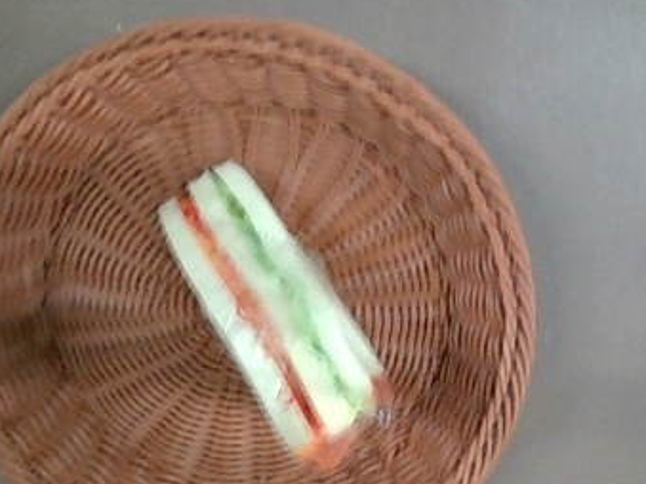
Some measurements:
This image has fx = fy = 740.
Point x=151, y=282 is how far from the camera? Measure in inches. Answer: 15.6 inches.
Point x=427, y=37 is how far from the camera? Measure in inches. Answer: 15.1 inches.
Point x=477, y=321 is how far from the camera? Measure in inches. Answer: 14.8 inches.
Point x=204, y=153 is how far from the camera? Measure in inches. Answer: 15.2 inches.
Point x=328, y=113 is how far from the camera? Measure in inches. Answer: 14.7 inches.
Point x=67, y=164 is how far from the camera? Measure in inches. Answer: 15.0 inches.
